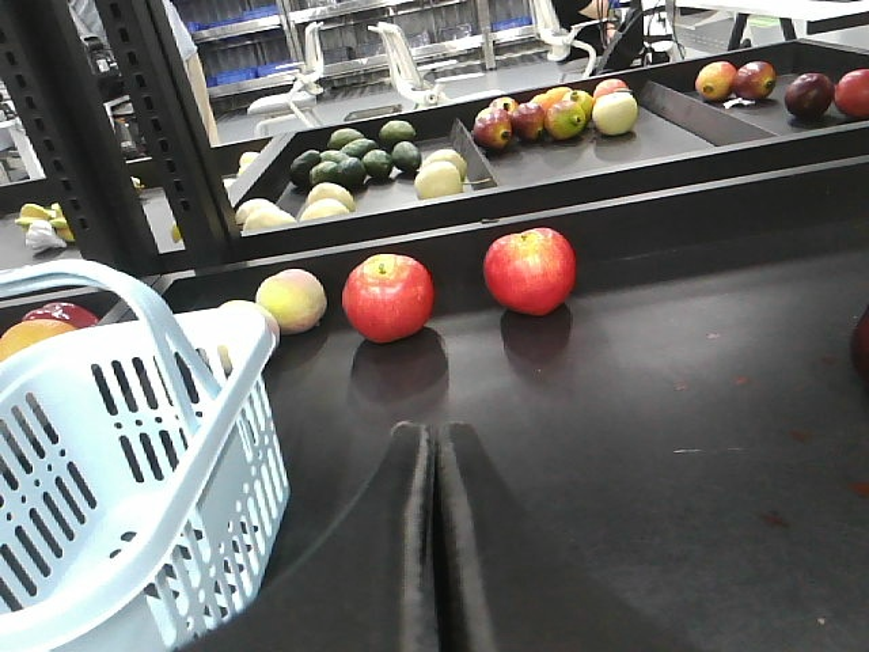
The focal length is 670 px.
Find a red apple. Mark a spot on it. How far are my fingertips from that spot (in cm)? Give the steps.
Where the fingertips would meet: pixel (431, 474), depth ≈ 12.0 cm
Red apple: pixel (530, 265), depth ≈ 68.3 cm
Forward = object depth − fingertip depth = 68.3 − 12.0 = 56.3 cm
Right of the fingertips ≈ 10.1 cm
Down from the fingertips ≈ -7.2 cm
Straight-line distance = √(forward² + right² + down²) = √(56.3² + 10.1² + (-7.2)²) = 57.7 cm
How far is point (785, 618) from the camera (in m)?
0.362
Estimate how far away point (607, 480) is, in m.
0.480
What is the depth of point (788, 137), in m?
0.862
